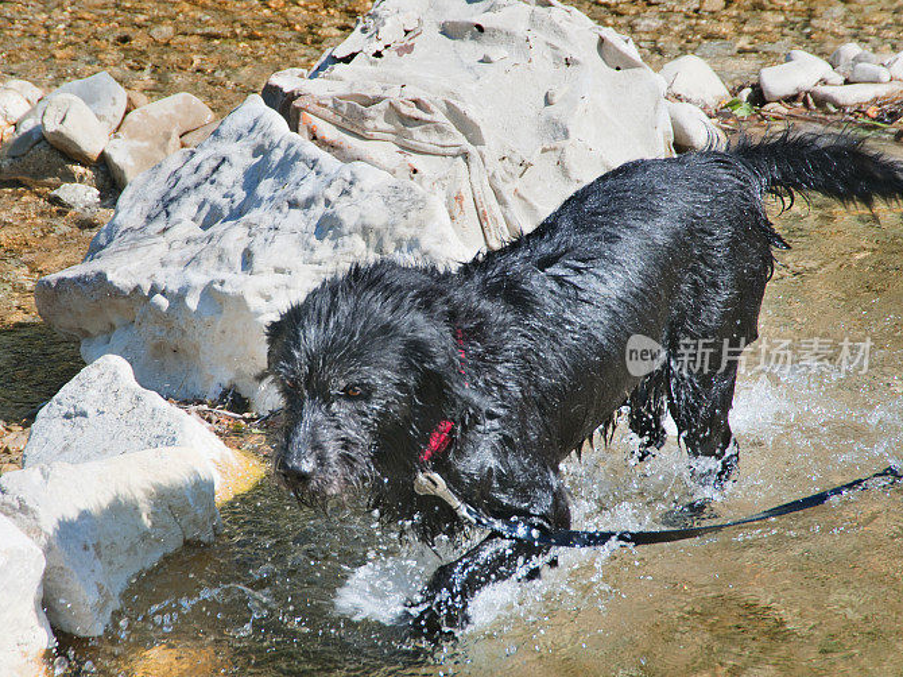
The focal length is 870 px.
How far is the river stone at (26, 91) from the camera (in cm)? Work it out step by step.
Opposite edges: (8, 80), (41, 99)
Real span ~ 36.4 cm
Span in the image = sqrt((41 - 8)**2 + (99 - 80)**2) = 38 px
Depth = focal length * real span / span in the image = 870 * 36.4 / 38 = 833.4 cm
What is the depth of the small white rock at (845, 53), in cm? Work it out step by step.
Opposite edges: (833, 67), (858, 44)
Real span ~ 35.1 cm
Span in the image = sqrt((858 - 833)**2 + (67 - 44)**2) = 34 px
Depth = focal length * real span / span in the image = 870 * 35.1 / 34 = 898.1 cm
